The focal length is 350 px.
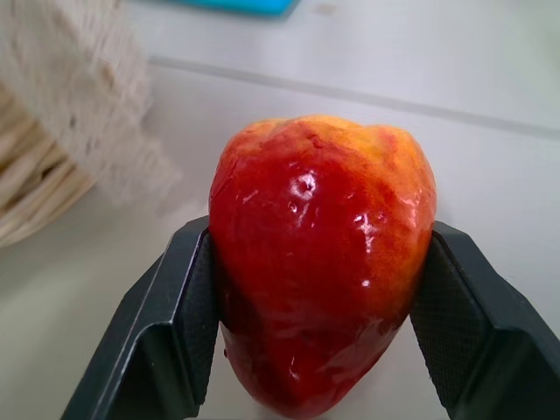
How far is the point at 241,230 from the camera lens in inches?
2.75

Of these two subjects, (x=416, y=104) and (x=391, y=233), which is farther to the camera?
(x=416, y=104)

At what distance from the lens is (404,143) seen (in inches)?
3.30

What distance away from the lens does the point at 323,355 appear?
0.238 feet

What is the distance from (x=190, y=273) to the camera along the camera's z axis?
0.213 ft

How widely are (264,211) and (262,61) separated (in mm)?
167

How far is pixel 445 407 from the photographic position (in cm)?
7.1

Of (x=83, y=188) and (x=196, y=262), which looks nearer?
(x=196, y=262)

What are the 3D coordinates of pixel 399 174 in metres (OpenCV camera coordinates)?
(0.026, -0.007, 0.073)

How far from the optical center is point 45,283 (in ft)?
0.399

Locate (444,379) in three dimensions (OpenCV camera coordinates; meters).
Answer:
(0.035, 0.035, 0.071)

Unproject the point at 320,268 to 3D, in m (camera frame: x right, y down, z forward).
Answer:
(0.009, 0.011, 0.066)

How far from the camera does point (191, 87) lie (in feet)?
0.634

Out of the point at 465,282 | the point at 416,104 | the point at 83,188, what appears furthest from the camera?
the point at 416,104

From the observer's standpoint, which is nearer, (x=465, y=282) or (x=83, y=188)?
(x=465, y=282)

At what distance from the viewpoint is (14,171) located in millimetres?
101

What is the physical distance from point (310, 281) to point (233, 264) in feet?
0.054

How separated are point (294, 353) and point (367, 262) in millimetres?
26

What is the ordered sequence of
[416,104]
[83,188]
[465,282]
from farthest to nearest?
[416,104]
[83,188]
[465,282]

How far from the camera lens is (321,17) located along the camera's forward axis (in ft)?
0.789
